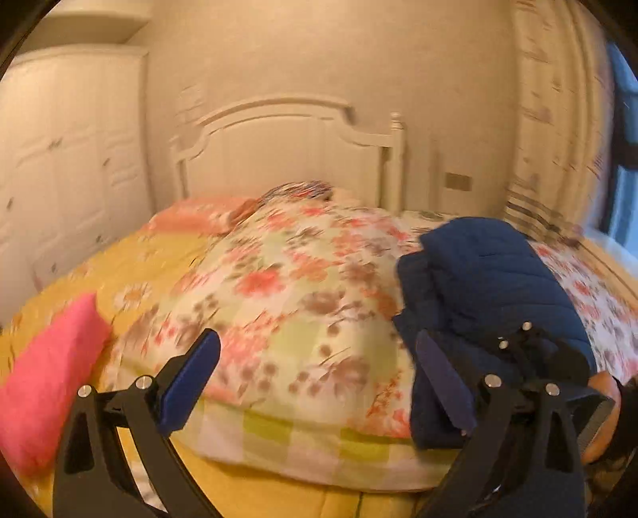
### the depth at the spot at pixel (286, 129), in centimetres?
approx. 129 centimetres

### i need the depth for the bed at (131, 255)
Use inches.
approx. 37 inches

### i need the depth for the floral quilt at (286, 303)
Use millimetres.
approx. 336 millimetres

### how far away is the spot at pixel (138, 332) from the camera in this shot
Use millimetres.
approx. 301 millimetres

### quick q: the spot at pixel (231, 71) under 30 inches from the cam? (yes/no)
no

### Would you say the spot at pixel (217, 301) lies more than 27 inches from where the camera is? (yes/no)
no

